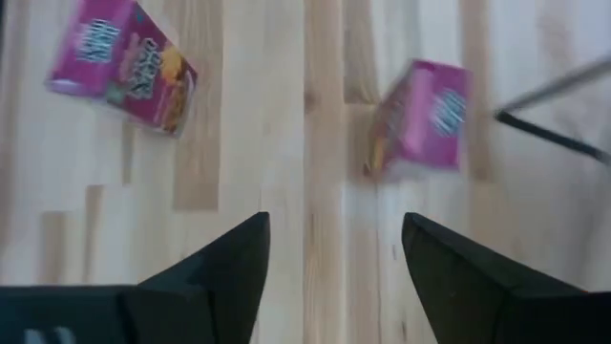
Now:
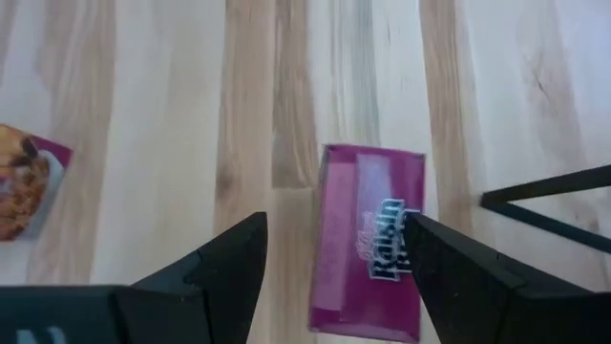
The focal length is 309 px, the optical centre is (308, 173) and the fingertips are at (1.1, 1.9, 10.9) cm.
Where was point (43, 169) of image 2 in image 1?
[186, 85]
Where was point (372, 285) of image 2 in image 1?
[438, 140]
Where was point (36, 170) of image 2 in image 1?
[184, 85]
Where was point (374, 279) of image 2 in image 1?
[439, 137]
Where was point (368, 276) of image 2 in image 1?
[436, 135]
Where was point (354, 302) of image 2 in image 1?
[426, 149]
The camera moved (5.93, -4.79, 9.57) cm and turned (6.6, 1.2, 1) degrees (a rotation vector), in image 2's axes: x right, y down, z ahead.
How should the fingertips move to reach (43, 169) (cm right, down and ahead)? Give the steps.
In image 1: (186, 85)
Lens distortion: small
Without the rotation = (186, 85) rotated by (-6.6, -1.2, -1) degrees = (180, 124)
Shift in x = 180 − 43 = 137 px
Pixels from centre = 180 − 308 = -128 px
Depth = (focal length × move right − pixels from centre × move ahead) / shift = (309 × 5.93 − (-128) × 9.57) / 137 = (1832.37 − (-1224.96)) / 137 = 3057.33 / 137 = 22.3 cm
Right of the camera ≈ -19.5 cm
Down from the camera ≈ -0.3 cm
From the fingertips = (right, down, depth) − fingertips = (-19.5, -0.3, 22.3) − (1.1, 1.9, 10.9) = (-20.6, -2.2, 11.4) cm
Between the fingers? no
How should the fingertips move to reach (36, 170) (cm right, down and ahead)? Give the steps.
In image 1: (184, 85)
Lens distortion: small
Without the rotation = (184, 85) rotated by (-6.6, -1.2, -1) degrees = (178, 124)
Shift in x = 178 − 36 = 142 px
Pixels from centre = 178 − 308 = -130 px
Depth = (focal length × move right − pixels from centre × move ahead) / shift = (309 × 5.93 − (-130) × 9.57) / 142 = (1832.37 − (-1244.1)) / 142 = 3076.47 / 142 = 21.7 cm
Right of the camera ≈ -19.4 cm
Down from the camera ≈ -0.2 cm
From the fingertips = (right, down, depth) − fingertips = (-19.4, -0.2, 21.7) − (1.1, 1.9, 10.9) = (-20.5, -2.1, 10.8) cm
Between the fingers? no
